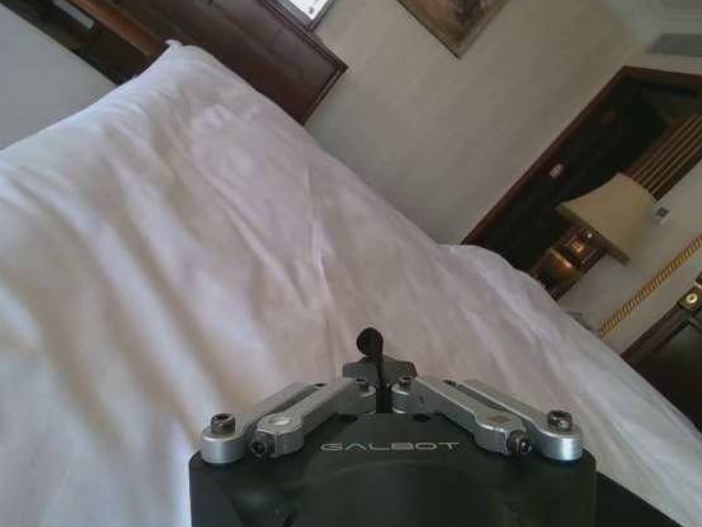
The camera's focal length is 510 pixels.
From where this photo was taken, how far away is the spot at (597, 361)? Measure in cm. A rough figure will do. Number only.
129
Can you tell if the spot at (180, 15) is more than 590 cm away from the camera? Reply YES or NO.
NO
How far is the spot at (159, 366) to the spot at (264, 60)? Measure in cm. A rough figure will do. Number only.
266
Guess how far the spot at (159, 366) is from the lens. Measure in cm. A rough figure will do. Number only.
29
